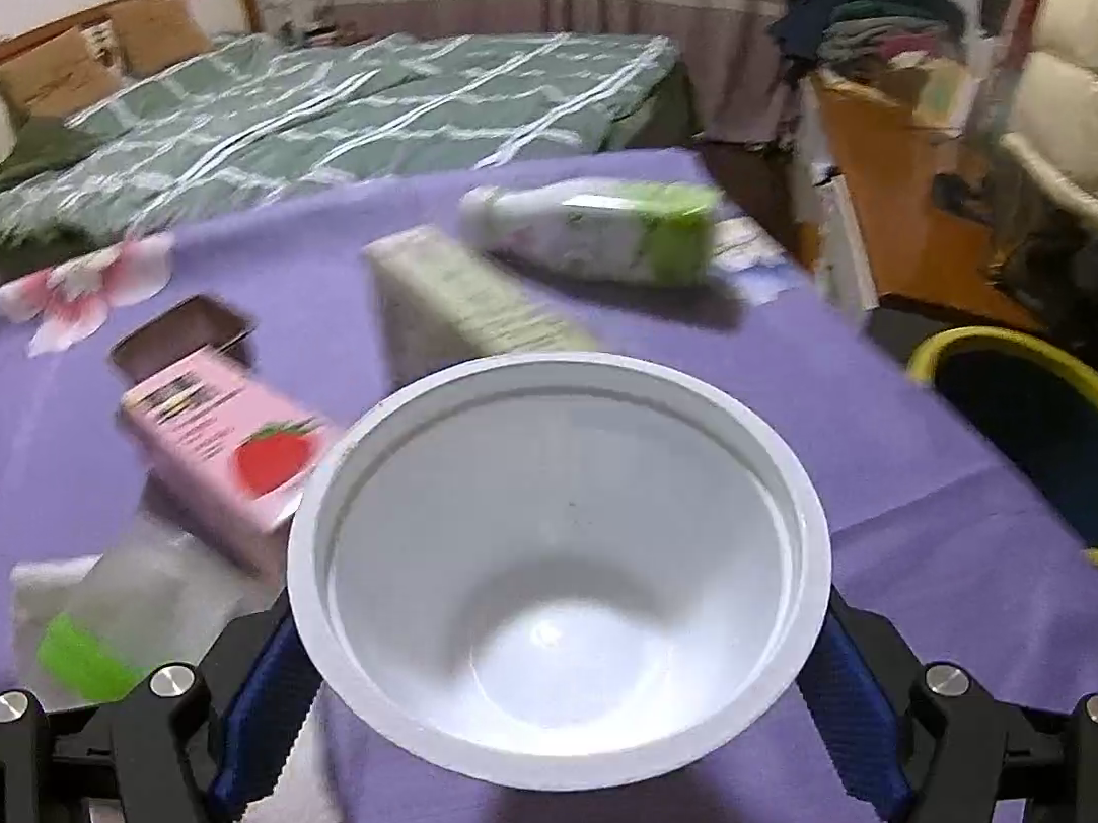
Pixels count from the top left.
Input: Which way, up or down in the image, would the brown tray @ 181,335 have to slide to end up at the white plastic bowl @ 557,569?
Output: down
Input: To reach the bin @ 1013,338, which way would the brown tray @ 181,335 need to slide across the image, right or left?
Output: right
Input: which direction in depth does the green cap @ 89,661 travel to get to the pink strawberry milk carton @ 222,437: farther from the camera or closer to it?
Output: farther
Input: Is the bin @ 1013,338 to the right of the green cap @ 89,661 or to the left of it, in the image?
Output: right
